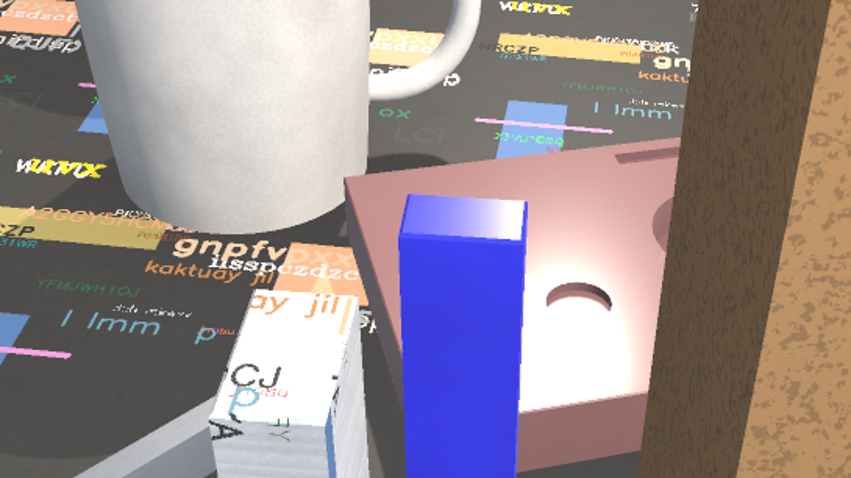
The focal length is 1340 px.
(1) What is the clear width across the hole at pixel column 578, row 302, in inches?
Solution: 0.8 inches
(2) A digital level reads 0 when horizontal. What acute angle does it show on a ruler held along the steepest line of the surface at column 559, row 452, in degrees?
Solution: 90°
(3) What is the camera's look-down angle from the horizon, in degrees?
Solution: 36°
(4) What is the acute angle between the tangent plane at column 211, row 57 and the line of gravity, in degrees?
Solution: 2°
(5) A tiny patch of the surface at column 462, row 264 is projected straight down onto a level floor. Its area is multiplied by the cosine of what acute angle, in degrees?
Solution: 90°
